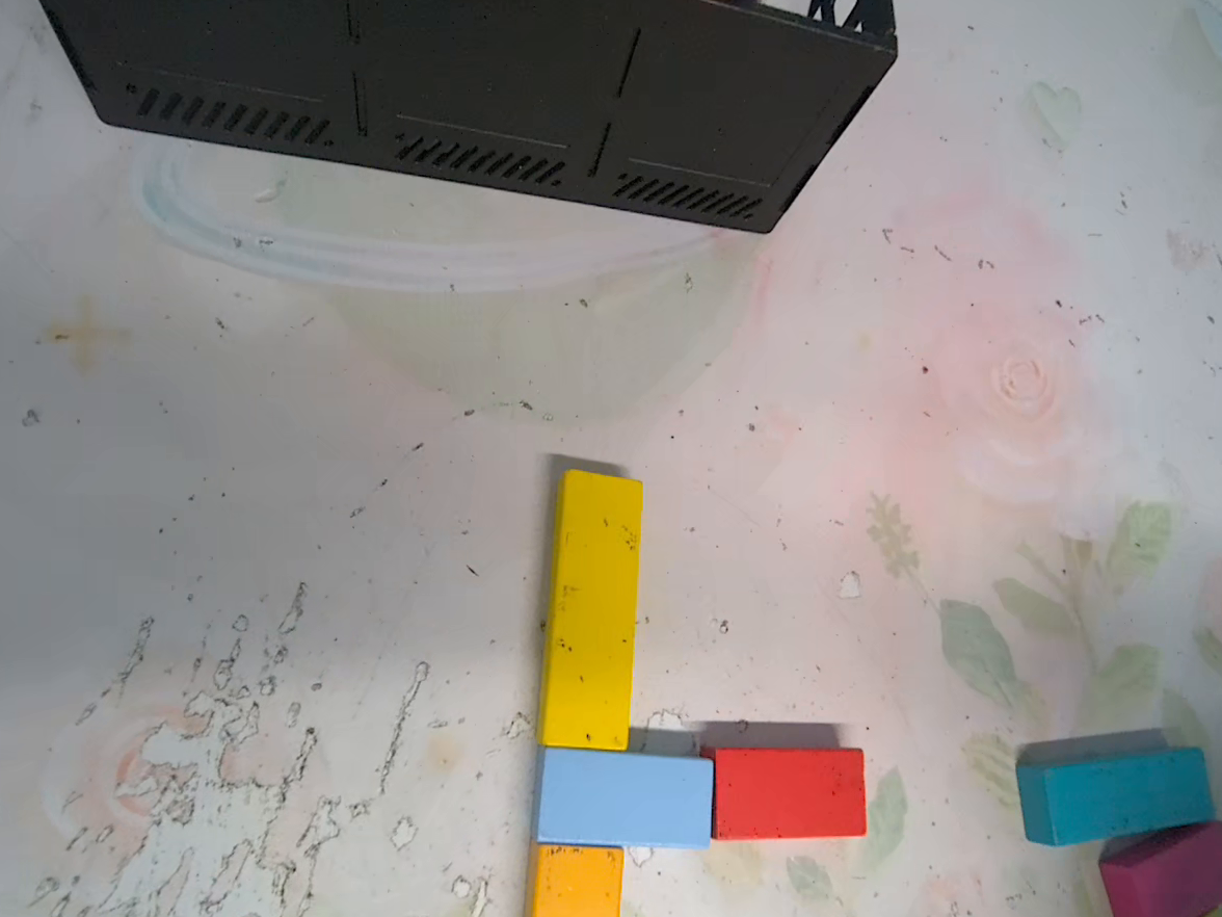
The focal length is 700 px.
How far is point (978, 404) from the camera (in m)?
0.32
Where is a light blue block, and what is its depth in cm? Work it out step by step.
Position in the image: (611, 797)
Edge pixels: (539, 794), (712, 804)
Apparent span = sqrt((712 - 539)**2 + (804 - 794)**2) = 173 px
Physical span ~ 5.9 cm
Distance = focal length * physical span / apparent span = 700 * 5.9 / 173 = 23.9 cm
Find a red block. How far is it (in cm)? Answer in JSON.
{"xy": [785, 793], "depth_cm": 24.9}
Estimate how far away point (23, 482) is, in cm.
21.3
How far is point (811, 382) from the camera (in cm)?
29.8
